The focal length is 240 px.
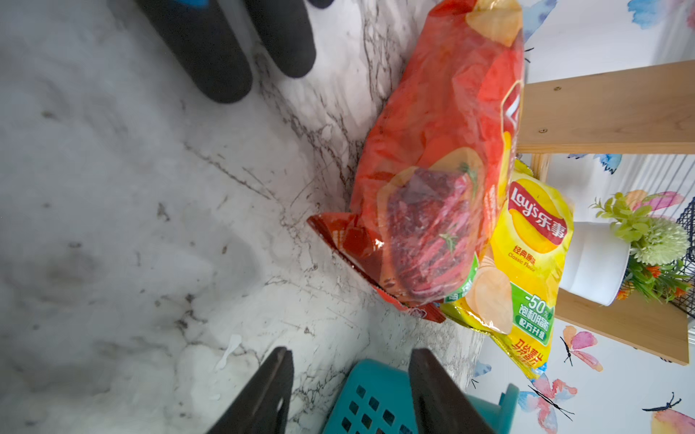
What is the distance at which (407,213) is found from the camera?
0.332ft

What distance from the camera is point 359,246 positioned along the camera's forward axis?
101 mm

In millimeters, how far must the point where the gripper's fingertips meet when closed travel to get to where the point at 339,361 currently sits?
100

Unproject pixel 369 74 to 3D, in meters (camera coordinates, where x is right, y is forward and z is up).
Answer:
(0.011, 0.149, 0.084)

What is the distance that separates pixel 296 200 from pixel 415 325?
9.00 inches

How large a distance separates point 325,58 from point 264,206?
0.250ft

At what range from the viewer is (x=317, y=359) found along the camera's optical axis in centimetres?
16.2

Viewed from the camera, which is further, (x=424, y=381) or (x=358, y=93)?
(x=358, y=93)

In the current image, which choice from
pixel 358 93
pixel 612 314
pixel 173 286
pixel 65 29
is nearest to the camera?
pixel 65 29

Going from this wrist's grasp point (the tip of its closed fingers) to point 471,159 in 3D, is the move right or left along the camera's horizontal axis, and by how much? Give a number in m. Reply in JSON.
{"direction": "right", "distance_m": 0.057}

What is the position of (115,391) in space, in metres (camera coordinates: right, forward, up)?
(-0.081, 0.083, -0.054)

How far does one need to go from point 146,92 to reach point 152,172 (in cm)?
2.3

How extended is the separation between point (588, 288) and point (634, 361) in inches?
22.31

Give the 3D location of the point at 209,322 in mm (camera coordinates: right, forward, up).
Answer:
(-60, 103, -40)

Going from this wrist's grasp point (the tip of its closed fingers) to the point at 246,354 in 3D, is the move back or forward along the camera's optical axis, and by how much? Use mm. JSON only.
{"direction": "forward", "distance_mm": 25}

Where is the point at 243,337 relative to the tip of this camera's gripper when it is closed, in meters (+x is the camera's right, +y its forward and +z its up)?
(-0.051, 0.022, -0.002)

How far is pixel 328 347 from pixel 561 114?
36.6 cm

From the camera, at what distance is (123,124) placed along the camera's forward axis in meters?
0.073

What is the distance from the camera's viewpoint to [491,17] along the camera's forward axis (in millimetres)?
141

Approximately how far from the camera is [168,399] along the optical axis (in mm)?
96

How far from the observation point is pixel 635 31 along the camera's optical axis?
320mm

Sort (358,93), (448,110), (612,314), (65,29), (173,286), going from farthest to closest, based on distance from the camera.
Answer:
(612,314), (358,93), (448,110), (173,286), (65,29)

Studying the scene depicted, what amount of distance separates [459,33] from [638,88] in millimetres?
299

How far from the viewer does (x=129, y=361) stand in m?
0.085

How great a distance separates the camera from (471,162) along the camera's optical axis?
0.114 meters

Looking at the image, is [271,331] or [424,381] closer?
[424,381]
